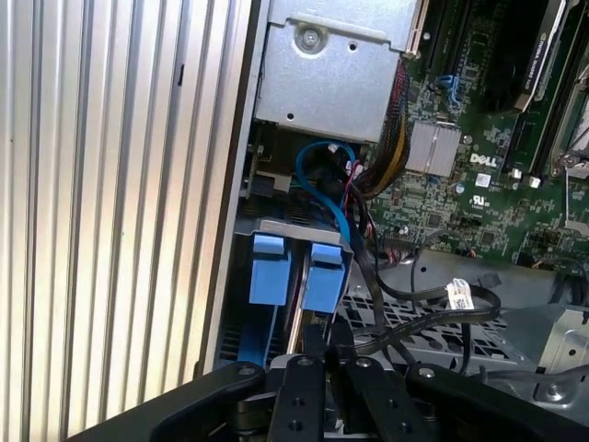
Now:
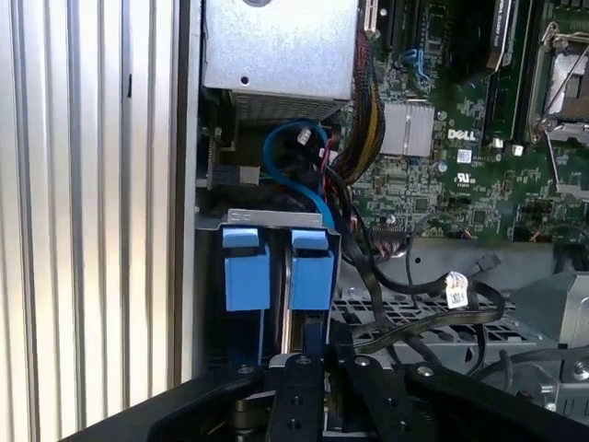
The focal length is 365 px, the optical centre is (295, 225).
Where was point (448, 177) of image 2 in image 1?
[464, 198]
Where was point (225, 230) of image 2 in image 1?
[256, 236]
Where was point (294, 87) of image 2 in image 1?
[331, 126]
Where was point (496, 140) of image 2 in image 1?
[515, 170]
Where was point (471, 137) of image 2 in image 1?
[492, 163]
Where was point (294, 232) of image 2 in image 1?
[314, 245]
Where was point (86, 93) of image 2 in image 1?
[141, 78]
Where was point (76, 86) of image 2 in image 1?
[133, 71]
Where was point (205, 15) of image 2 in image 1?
[265, 58]
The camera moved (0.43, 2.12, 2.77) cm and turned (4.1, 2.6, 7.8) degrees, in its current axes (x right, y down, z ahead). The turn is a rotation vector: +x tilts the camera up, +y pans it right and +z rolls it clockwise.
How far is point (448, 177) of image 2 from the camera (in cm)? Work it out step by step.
In image 1: (464, 198)
Lens distortion: small
With the camera's turn undone = (464, 198) rotated by (-4.1, -2.6, -7.8) degrees = (440, 203)
Parallax in y = 203 - 177 = 26 px
Pixels from centre = 203 - 225 = -22 px
Depth = (focal length * move down - pixels from centre * move ahead) / parallax = (365 * 2.12 - (-22) * 2.77) / 26 = (773.8 - (-60.94)) / 26 = 834.74 / 26 = 32.1 cm
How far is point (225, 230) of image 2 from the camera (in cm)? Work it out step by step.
In image 1: (256, 236)
Lens distortion: small
With the camera's turn undone = (256, 236) rotated by (-4.1, -2.6, -7.8) degrees = (243, 269)
Parallax in y = 269 - 230 = 39 px
Pixels from centre = 269 - 225 = 44 px
Depth = (focal length * move down - pixels from centre * move ahead) / parallax = (365 * 2.12 - 44 * 2.77) / 39 = (773.8 - 121.88) / 39 = 651.92 / 39 = 16.7 cm
